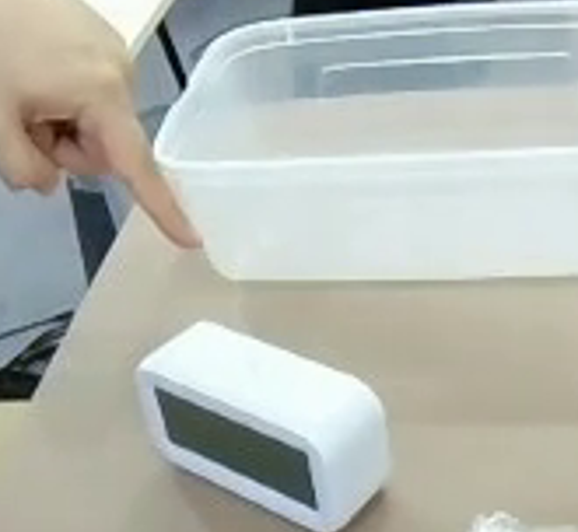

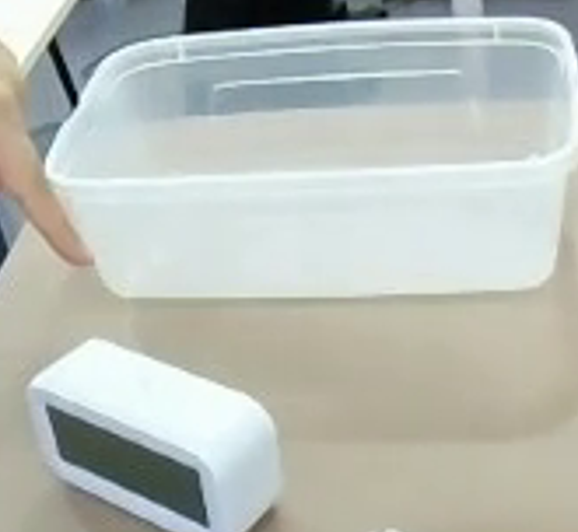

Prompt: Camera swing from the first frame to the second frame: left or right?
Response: right

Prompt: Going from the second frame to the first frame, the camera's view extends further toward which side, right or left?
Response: left

